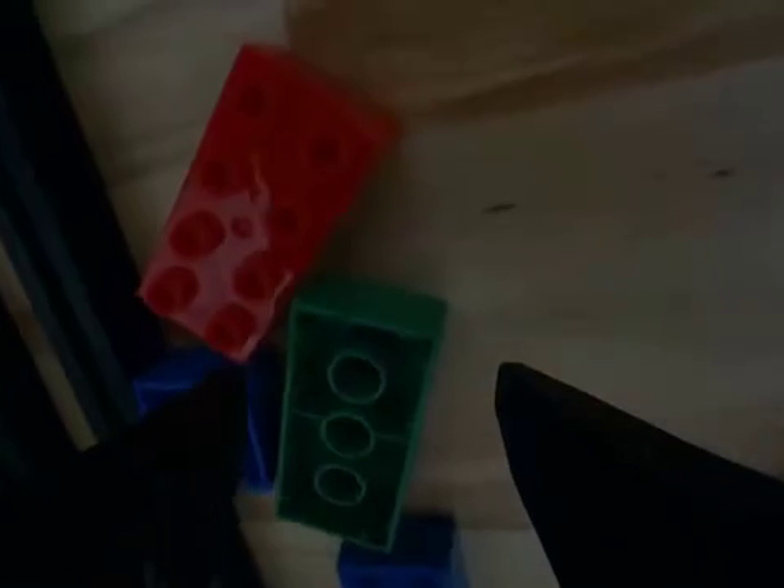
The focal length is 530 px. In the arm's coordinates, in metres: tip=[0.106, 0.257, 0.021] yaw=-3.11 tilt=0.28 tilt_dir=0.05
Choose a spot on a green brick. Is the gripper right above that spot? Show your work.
Green brick: pixel (365, 325)
Where the gripper would land: (384, 378)
Offset right in the image ≈ -0.005 m
Offset up in the image ≈ 0.011 m
Image right, in the arm's axes = (cos(yaw), sin(yaw)) = (cos(-3.11), sin(-3.11)) = (-1.000, -0.032)
Image up, in the arm's axes = (-sin(yaw), cos(yaw)) = (0.032, -1.000)
Move = offset right · image right + offset up · image up = -0.005 · (-1.000, -0.032) + 0.011 · (0.032, -1.000) = (0.005, -0.011) m
Target = tip + move = (0.106, 0.257) + (0.005, -0.011) = (0.111, 0.246) m
Length of the move = √(0.005² + (-0.011)²) = 0.012 m
Lined up (within 0.02 m)? 0.012 < 0.02, so yes
